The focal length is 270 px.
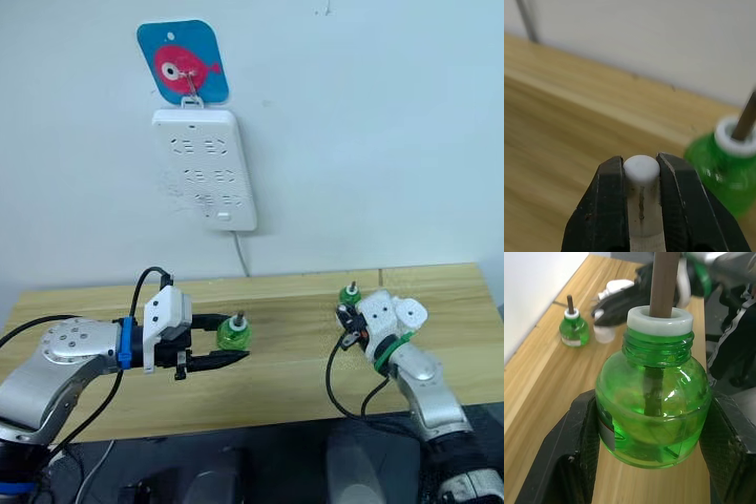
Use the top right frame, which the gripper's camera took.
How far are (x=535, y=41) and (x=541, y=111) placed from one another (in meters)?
0.132

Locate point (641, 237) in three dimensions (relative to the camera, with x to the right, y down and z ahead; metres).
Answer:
(0.004, 0.042, 0.101)

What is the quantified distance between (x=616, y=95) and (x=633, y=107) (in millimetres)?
23

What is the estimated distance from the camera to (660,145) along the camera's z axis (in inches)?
8.70

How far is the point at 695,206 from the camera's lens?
67 mm

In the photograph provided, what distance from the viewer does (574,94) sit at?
0.852ft

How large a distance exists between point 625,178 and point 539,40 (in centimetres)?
29.9

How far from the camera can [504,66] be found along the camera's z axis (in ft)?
0.950

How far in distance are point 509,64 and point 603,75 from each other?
10.7cm

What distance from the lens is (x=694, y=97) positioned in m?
0.260

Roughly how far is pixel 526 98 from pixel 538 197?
10.9 centimetres

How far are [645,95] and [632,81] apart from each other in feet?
0.083

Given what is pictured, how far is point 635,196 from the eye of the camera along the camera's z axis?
91 mm

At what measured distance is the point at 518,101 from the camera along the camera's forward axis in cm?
25.2

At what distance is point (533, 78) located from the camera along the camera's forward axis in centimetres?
27.5

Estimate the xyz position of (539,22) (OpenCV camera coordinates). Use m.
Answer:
(-0.106, -0.121, 0.312)

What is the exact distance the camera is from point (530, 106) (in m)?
0.248

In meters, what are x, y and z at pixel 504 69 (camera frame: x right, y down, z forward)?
(-0.136, -0.062, 0.288)
